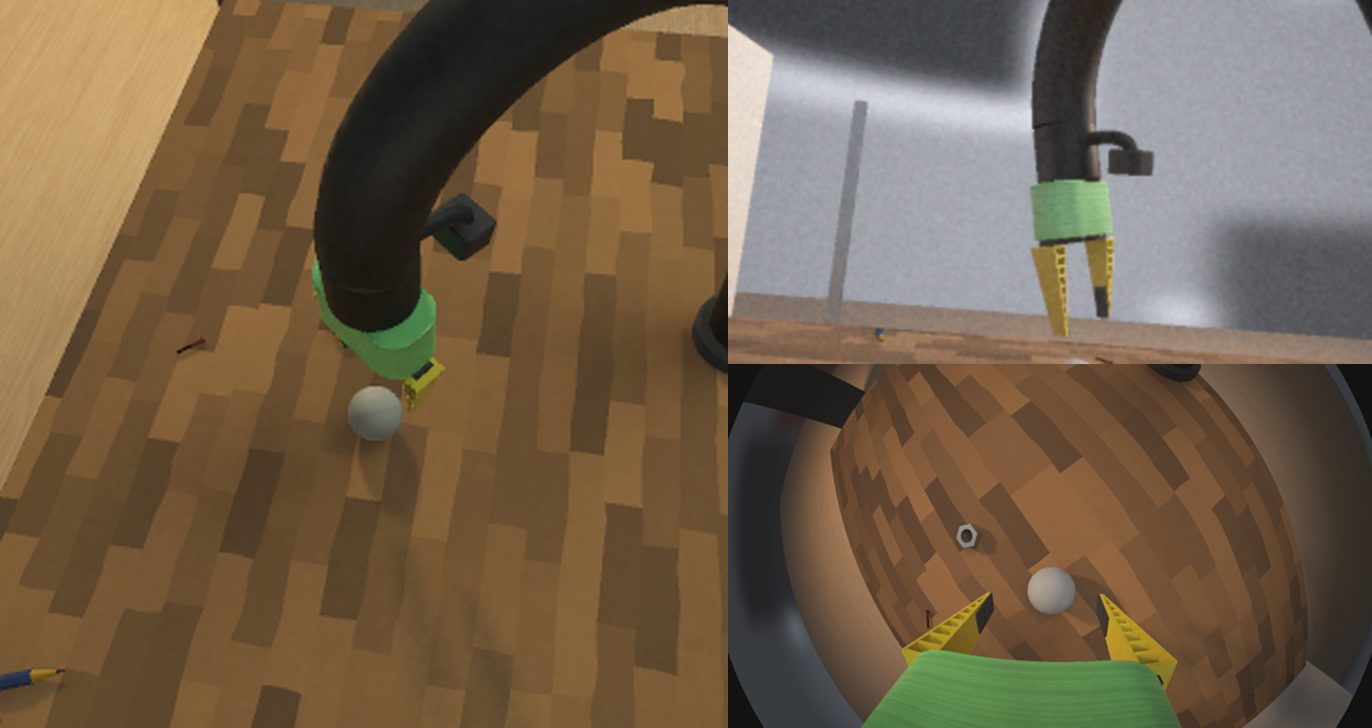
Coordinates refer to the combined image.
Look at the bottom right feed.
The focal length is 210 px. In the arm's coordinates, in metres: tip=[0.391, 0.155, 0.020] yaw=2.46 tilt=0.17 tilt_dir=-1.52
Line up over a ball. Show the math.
Ball: pixel (1052, 590)
Spot straight below the gripper: (1051, 589)
Gap right in the image ≈ 0.000 m
Gap up in the image ≈ 0.000 m
Image right, in the arm's axes = (cos(yaw), sin(yaw)) = (cos(2.46), sin(2.46)) = (-0.777, 0.630)
Image up, in the arm's axes = (-sin(yaw), cos(yaw)) = (-0.630, -0.777)
Move = gap right · image right + gap up · image up = 0.000 · (-0.777, 0.630) + 0.000 · (-0.630, -0.777) = (0.000, 0.000) m
New position = tip + move = (0.391, 0.155) + (0.000, 0.000) = (0.391, 0.155) m
Distance to move = √(0.000² + 0.000²) = 0.000 m
Lined up already (within 0.02 m)? 0.000 < 0.02, so yes
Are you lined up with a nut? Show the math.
Nut: pixel (963, 535)
Spot straight below the gripper: (1051, 589)
Gap right in the image ≈ -0.112 m
Gap up in the image ≈ 0.048 m
Image right, in the arm's axes = (cos(yaw), sin(yaw)) = (cos(2.46), sin(2.46)) = (-0.777, 0.630)
Image up, in the arm's axes = (-sin(yaw), cos(yaw)) = (-0.630, -0.777)
Move = gap right · image right + gap up · image up = -0.112 · (-0.777, 0.630) + 0.048 · (-0.630, -0.777) = (0.057, -0.108) m
New position = tip + move = (0.391, 0.155) + (0.057, -0.108) = (0.448, 0.047) m
Distance to move = √(0.057² + (-0.108)²) = 0.122 m
Lined up (within 0.02 m)? 0.122 ≥ 0.02, so no
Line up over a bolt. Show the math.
Bolt: pixel (927, 617)
Spot straight below the gripper: (1051, 589)
Gap right in the image ≈ -0.190 m
Gap up in the image ≈ -0.072 m
Image right, in the arm's axes = (cos(yaw), sin(yaw)) = (cos(2.46), sin(2.46)) = (-0.777, 0.630)
Image up, in the arm's axes = (-sin(yaw), cos(yaw)) = (-0.630, -0.777)
Move = gap right · image right + gap up · image up = -0.190 · (-0.777, 0.630) + (-0.072) · (-0.630, -0.777) = (0.193, -0.064) m
New position = tip + move = (0.391, 0.155) + (0.193, -0.064) = (0.584, 0.091) m
Distance to move = √(0.193² + (-0.064)²) = 0.203 m
Lined up already (within 0.02 m)? 0.203 ≥ 0.02, so no
